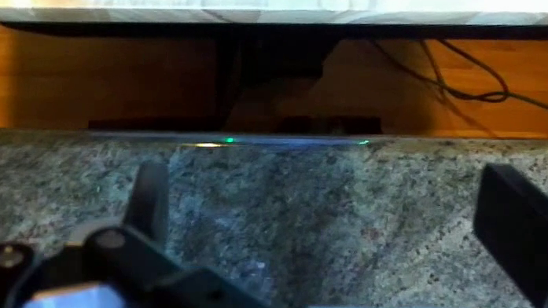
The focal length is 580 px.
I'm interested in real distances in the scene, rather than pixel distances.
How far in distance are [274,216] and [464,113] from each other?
3.711 feet

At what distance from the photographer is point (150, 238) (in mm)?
123

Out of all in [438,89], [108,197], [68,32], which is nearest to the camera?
[108,197]

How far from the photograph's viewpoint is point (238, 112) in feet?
4.35

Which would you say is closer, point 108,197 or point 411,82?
point 108,197

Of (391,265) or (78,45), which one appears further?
(78,45)

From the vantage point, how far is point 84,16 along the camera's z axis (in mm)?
447

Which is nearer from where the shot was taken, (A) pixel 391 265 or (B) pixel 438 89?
(A) pixel 391 265

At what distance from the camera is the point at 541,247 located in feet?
0.45

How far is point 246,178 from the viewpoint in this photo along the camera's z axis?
1.277 feet

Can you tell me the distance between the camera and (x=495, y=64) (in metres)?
1.45

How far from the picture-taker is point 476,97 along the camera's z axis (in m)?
1.42

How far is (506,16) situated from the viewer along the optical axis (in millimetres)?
502

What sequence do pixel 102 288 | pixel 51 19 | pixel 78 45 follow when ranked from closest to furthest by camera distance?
pixel 102 288 → pixel 51 19 → pixel 78 45

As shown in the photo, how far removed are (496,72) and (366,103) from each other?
330mm

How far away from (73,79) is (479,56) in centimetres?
96.9

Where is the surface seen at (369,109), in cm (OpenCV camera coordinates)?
(21.9, -10.5, 137.8)

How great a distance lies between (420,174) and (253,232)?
4.83 inches

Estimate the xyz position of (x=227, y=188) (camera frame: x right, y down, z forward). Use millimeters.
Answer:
(-31, 23, 386)

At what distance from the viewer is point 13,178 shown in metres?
0.36

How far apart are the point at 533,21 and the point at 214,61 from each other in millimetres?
901

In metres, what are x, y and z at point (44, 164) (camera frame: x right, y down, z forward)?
(-0.151, 0.007, 0.367)
